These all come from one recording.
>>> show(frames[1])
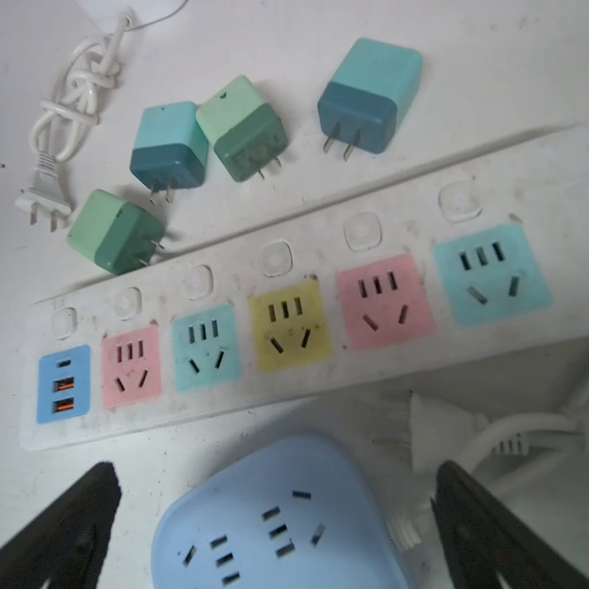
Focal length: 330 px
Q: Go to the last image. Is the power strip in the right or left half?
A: right
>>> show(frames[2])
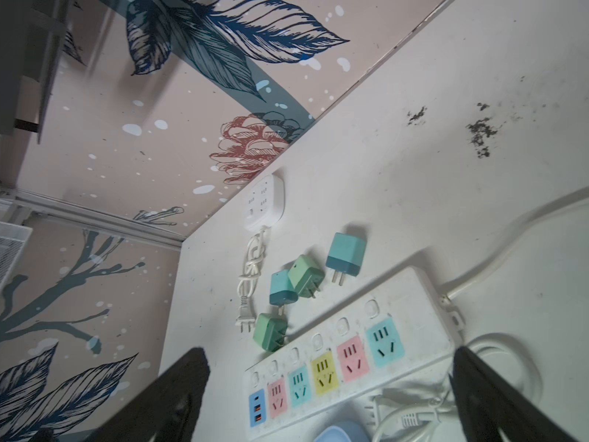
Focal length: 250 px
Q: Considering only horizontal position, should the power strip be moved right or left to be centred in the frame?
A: left
